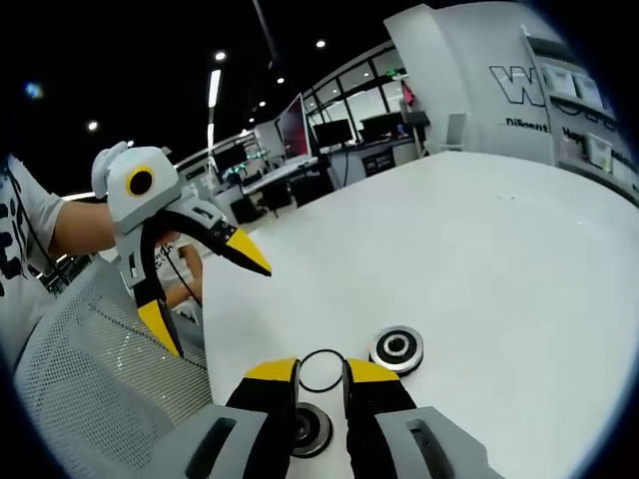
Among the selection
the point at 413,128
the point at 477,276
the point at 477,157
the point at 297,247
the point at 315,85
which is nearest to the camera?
the point at 477,276

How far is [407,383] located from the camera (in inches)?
5.01

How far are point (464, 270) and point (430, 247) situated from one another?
6.5 centimetres

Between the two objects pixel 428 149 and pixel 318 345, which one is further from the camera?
pixel 428 149

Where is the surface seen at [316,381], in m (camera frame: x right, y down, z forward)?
(-0.004, 0.106, 0.154)

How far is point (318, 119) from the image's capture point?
3.855m

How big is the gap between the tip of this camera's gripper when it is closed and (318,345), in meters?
0.065

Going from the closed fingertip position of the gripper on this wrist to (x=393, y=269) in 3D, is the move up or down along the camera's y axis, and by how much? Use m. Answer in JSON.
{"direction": "up", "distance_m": 0.043}

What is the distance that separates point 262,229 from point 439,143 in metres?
2.222

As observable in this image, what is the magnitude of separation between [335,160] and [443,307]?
2055 millimetres

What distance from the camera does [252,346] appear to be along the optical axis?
205 millimetres

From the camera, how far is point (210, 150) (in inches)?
155.35

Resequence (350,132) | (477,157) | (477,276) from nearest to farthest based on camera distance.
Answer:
(477,276)
(477,157)
(350,132)

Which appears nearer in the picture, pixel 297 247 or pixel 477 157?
pixel 297 247

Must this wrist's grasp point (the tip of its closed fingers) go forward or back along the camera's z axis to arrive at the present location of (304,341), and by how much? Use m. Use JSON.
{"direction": "forward", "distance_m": 0.069}

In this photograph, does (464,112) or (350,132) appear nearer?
(464,112)

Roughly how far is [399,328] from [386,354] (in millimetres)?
27

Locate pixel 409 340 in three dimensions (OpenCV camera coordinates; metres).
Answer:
(0.067, 0.065, 0.141)

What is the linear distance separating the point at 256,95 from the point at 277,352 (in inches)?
174.56

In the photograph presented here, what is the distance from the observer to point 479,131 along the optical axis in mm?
1318

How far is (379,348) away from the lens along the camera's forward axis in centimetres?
14.5

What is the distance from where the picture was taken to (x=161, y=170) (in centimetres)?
13.7

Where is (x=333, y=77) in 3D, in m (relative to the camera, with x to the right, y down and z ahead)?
(0.242, -3.361, 2.954)

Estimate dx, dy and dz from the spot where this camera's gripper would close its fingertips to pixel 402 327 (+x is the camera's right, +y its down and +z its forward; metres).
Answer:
(0.062, -0.003, 0.028)

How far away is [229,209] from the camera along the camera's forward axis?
3169 mm

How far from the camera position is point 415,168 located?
66.4 centimetres

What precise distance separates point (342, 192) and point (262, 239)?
0.288 m
